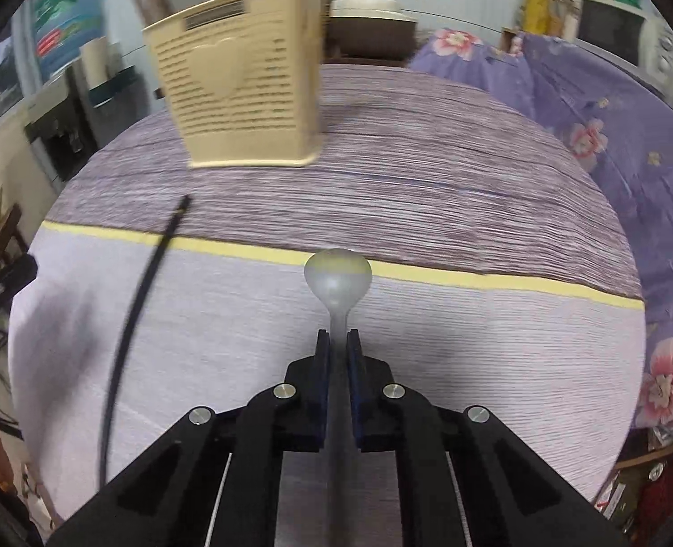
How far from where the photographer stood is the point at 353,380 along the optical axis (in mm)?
86

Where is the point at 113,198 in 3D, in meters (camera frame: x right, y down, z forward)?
(-0.243, -0.080, 0.217)

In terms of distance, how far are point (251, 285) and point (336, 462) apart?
10.2 cm

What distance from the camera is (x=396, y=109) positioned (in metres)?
0.29

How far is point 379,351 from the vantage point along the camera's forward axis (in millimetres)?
126

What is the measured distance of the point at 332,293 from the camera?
140 mm

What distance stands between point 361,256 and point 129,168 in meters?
0.32

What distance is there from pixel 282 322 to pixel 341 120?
0.24 m

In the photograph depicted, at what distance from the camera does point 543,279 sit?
0.460 feet

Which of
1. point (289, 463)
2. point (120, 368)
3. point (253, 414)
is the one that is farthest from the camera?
point (120, 368)

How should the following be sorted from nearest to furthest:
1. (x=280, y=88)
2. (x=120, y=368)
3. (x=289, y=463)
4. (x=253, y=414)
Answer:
1. (x=253, y=414)
2. (x=289, y=463)
3. (x=120, y=368)
4. (x=280, y=88)

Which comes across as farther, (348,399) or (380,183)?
(380,183)

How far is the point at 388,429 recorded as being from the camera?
0.220ft

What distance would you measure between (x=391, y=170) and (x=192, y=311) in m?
0.18

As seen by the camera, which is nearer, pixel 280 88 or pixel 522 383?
pixel 522 383

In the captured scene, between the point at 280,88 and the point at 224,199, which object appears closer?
the point at 280,88

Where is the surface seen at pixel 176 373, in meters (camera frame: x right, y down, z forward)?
(-0.083, 0.052, 0.119)

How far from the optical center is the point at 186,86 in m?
0.16

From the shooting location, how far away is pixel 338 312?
0.451ft

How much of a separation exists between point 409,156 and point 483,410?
217 millimetres

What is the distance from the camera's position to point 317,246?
165 mm

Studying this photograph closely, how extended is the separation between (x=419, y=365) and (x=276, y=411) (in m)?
0.07

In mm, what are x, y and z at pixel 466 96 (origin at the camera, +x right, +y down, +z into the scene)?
(211, -286, 342)
